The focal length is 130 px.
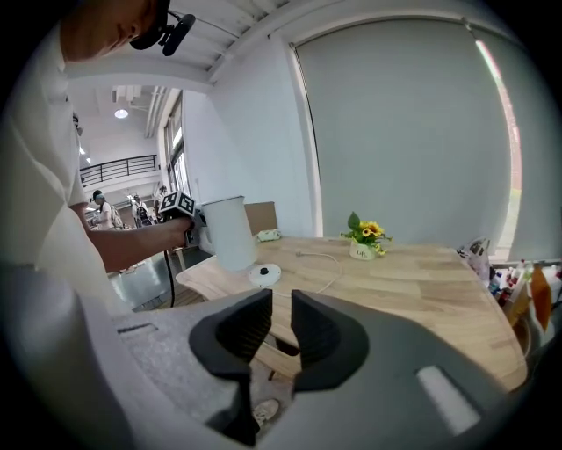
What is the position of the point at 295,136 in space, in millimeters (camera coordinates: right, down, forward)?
(97, -632, 861)

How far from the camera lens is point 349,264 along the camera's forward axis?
1.774 feet

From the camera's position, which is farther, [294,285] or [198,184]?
[198,184]

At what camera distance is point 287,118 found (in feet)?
2.784

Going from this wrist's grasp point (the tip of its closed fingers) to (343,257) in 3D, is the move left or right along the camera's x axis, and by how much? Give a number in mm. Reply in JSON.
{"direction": "right", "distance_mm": 309}

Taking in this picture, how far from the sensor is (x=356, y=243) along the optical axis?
1.840 ft

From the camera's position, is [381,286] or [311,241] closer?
[381,286]

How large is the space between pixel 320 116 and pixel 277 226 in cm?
101.1

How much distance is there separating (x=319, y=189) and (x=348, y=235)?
54.1cm

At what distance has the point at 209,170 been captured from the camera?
5.595 ft

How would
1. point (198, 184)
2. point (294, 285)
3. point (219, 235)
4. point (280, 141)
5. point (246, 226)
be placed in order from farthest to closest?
point (198, 184) > point (280, 141) > point (294, 285) > point (246, 226) > point (219, 235)

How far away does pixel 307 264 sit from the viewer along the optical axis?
610mm

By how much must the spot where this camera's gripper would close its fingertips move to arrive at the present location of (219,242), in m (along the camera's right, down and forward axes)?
(-0.173, 0.001, 0.255)

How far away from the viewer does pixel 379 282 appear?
394mm

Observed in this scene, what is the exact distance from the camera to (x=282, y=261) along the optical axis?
0.672m

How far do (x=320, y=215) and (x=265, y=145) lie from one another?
2.521 ft

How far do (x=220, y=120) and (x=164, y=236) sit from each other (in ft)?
5.648

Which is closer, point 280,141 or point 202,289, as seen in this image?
point 202,289

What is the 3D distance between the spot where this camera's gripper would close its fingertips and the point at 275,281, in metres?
0.439

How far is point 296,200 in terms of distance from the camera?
103.3 centimetres

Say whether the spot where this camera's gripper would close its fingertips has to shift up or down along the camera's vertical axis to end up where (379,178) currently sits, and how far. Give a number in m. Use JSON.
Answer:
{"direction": "up", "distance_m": 0.366}

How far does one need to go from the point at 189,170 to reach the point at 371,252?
3.039m

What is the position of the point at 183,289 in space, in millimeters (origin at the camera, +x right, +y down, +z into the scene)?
(-1171, 788, 1275)

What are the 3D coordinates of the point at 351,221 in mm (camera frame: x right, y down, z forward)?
(317, -8, 564)

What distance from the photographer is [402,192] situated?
0.711 m

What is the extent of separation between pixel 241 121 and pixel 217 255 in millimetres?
1387

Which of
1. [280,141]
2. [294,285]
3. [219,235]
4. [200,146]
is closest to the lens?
[219,235]
